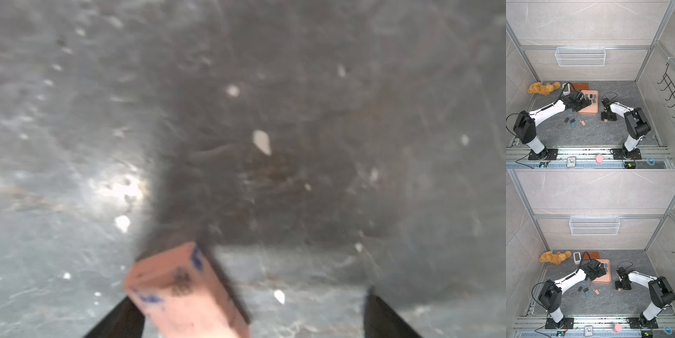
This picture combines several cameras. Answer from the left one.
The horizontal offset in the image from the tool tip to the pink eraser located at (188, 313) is 0.024 metres to the left.
